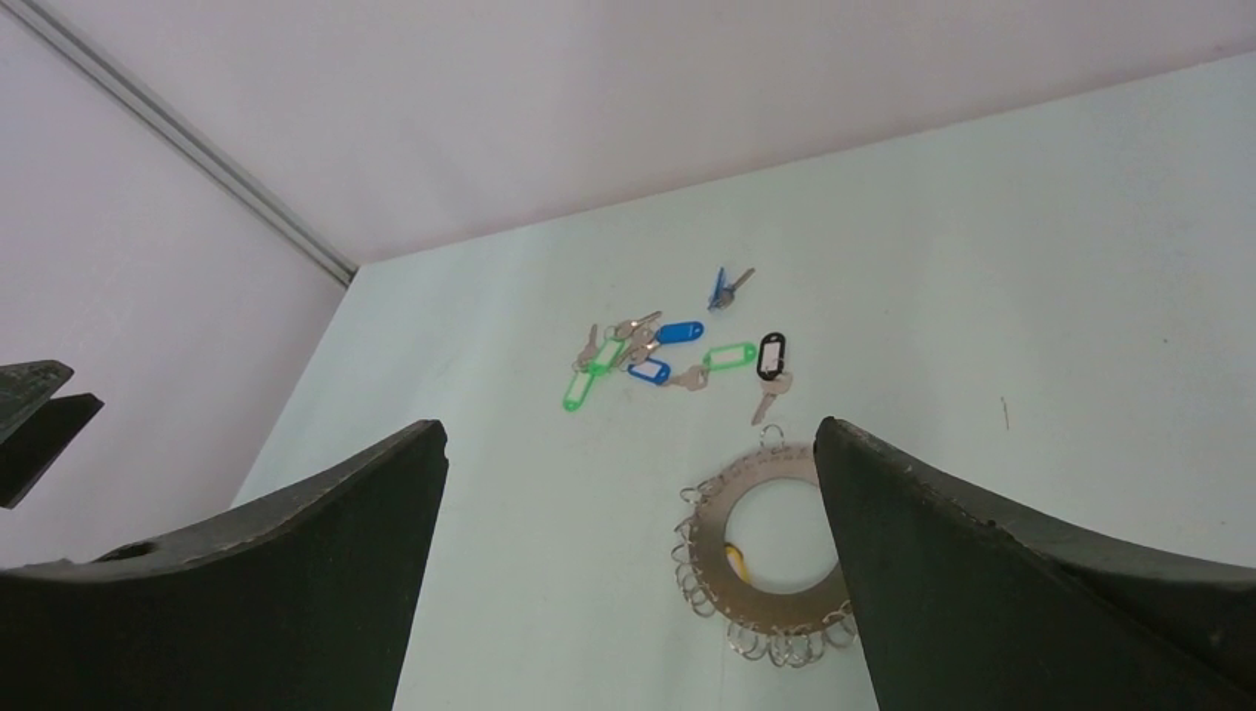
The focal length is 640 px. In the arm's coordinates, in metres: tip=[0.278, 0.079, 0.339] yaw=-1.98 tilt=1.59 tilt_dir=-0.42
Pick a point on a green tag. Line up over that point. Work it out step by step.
Green tag: at (730, 356)
Spot straight below the gripper: (887, 707)
Error right in the image ≈ -0.063 m
Error up in the image ≈ 0.283 m
Image right, in the arm's axes = (cos(yaw), sin(yaw)) = (cos(-1.98), sin(-1.98)) = (-0.398, -0.917)
Image up, in the arm's axes = (-sin(yaw), cos(yaw)) = (0.917, -0.398)
Move = error right * image right + error up * image up = -0.063 * (-0.398, -0.917) + 0.283 * (0.917, -0.398) = (0.285, -0.055) m
New position = tip + move = (0.278, 0.079) + (0.285, -0.055) = (0.563, 0.024) m
Length of the move = sqrt(0.285^2 + (-0.055)^2) = 0.290 m
Lined up before moving (within 0.02 m)? 0.290 >= 0.02, so no
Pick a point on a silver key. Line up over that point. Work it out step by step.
Silver key: at (773, 385)
Spot straight below the gripper: (887, 707)
Error right in the image ≈ -0.030 m
Error up in the image ≈ 0.241 m
Image right, in the arm's axes = (cos(yaw), sin(yaw)) = (cos(-1.98), sin(-1.98)) = (-0.398, -0.917)
Image up, in the arm's axes = (-sin(yaw), cos(yaw)) = (0.917, -0.398)
Move = error right * image right + error up * image up = -0.030 * (-0.398, -0.917) + 0.241 * (0.917, -0.398) = (0.233, -0.068) m
New position = tip + move = (0.278, 0.079) + (0.233, -0.068) = (0.511, 0.011) m
Length of the move = sqrt(0.233^2 + (-0.068)^2) = 0.243 m
Lined up before moving (within 0.02 m)? 0.243 >= 0.02, so no
